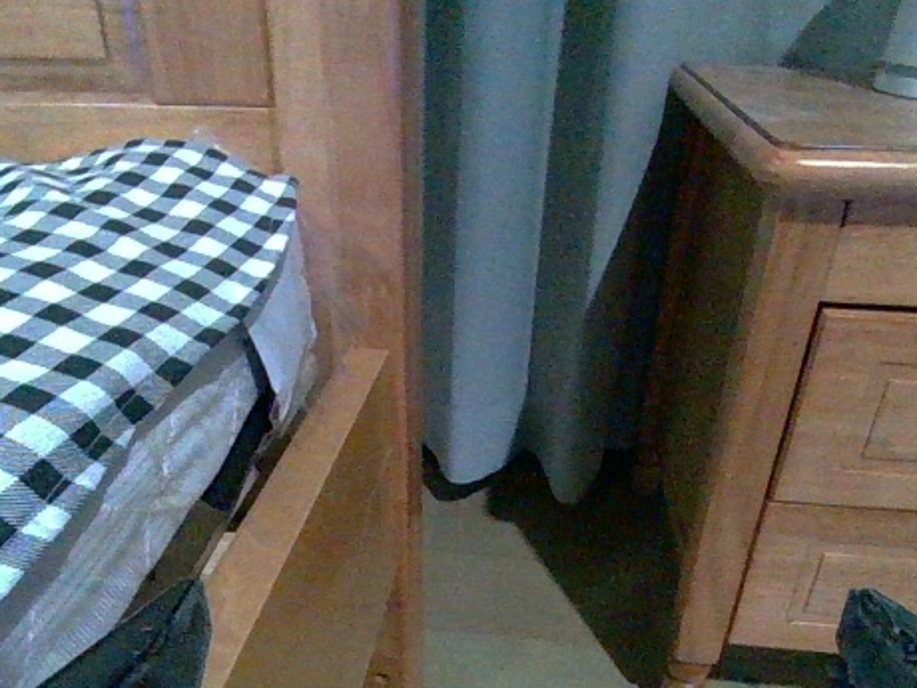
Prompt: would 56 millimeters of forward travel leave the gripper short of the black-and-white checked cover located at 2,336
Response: yes

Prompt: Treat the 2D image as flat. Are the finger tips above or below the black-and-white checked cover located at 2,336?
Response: below

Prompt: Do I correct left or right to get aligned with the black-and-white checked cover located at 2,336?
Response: left

